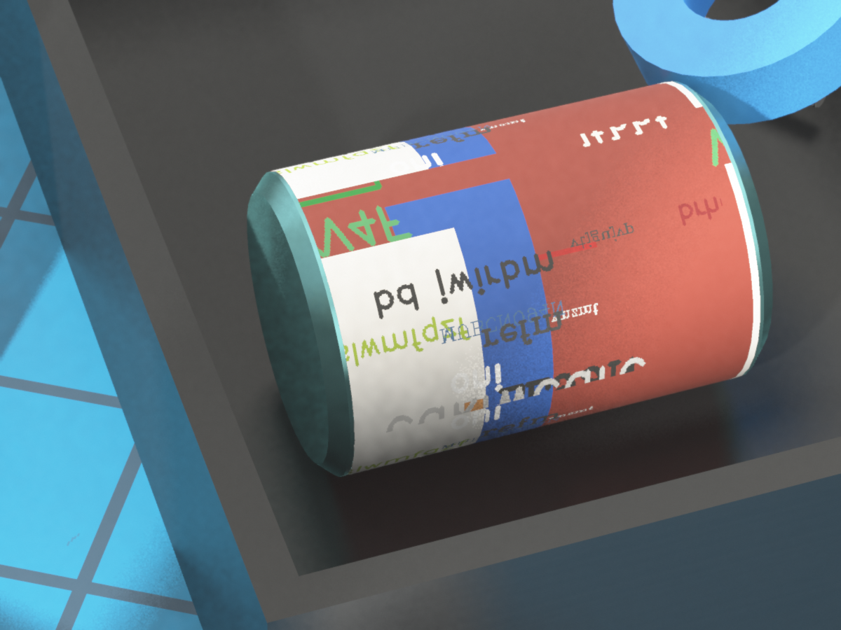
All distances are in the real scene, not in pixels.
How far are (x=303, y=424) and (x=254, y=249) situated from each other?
0.146 ft

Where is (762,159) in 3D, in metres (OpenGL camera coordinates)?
(0.092, 0.042, -0.810)

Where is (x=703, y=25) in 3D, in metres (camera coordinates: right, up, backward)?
(0.069, 0.071, -0.738)

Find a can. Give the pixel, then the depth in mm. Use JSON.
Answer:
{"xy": [509, 275], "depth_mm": 688}

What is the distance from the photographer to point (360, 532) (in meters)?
0.718

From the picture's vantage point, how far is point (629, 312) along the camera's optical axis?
697mm

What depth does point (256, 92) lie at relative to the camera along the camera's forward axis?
2.720ft

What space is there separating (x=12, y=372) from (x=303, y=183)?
0.108 meters

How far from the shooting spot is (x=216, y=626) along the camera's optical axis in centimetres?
67.7

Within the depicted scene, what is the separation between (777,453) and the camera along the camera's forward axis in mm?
638

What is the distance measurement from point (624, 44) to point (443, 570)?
10.46 inches

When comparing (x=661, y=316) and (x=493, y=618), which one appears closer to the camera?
(x=493, y=618)

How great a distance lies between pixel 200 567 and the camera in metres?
0.681

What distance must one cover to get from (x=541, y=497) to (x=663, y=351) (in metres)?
0.049

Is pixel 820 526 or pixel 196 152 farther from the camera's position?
pixel 196 152

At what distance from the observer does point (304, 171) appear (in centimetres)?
70.3

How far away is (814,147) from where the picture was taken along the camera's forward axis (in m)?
0.813

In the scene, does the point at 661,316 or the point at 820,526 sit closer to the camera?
the point at 820,526
